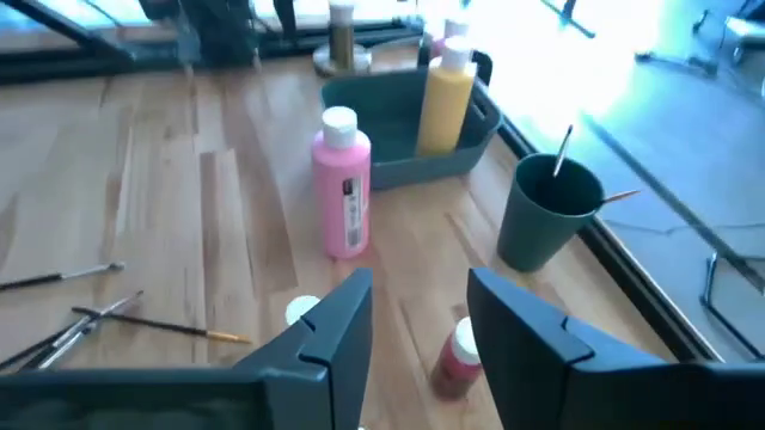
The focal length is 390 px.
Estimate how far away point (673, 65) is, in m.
2.534
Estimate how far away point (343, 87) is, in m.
0.492
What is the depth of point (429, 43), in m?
0.556
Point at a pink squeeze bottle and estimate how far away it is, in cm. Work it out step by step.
Pixel: (341, 148)
Opposite edges: (314, 182), (368, 182)
Apparent size = 368 - 314 = 54 px
Physical size ~ 4.5 cm
Depth = focal length * physical size / apparent size = 390 * 4.5 / 54 = 32.5 cm
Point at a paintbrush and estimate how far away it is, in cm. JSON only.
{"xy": [165, 326], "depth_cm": 34.5}
